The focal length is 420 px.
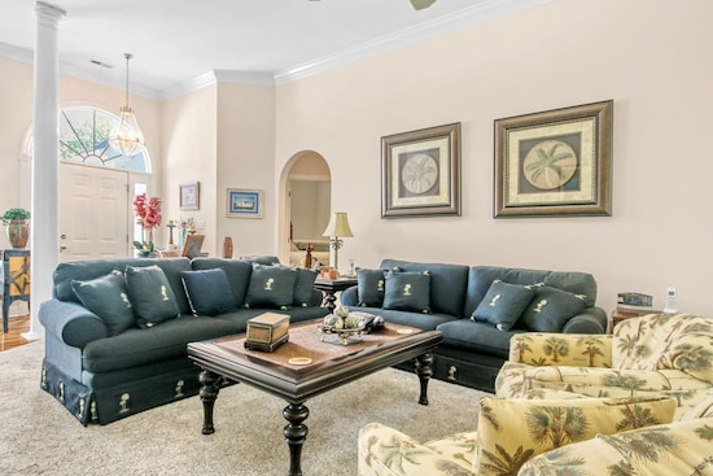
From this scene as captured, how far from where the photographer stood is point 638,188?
3.55m

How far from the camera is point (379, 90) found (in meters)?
5.09

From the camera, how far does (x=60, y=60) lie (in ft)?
18.2

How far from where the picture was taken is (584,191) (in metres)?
3.78

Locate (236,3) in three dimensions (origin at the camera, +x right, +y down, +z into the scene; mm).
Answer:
(-1228, -2396, 4197)

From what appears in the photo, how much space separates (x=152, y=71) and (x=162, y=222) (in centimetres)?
237

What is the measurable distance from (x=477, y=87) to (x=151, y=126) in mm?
5301

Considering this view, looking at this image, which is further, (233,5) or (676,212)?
(233,5)

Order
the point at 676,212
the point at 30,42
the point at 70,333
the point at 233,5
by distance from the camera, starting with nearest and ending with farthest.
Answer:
the point at 70,333, the point at 676,212, the point at 233,5, the point at 30,42

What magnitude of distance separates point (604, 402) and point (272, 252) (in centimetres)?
551

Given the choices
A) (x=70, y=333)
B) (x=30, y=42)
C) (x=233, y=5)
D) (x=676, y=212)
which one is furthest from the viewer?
(x=30, y=42)

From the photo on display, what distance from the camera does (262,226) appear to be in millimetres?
6239

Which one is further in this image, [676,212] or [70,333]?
[676,212]

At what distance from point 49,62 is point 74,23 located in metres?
0.59

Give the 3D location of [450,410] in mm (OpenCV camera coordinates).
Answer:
(618, 1143, 2873)

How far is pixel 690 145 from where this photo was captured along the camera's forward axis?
3345mm

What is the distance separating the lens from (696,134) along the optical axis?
3.32m

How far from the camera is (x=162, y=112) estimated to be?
6.94m

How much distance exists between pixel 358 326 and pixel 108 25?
4.54 meters

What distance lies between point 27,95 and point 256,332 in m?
5.42

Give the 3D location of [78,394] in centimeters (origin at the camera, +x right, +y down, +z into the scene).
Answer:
(-171, 96, 254)

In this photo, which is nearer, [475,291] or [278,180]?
[475,291]

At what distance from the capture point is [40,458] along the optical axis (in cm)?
210
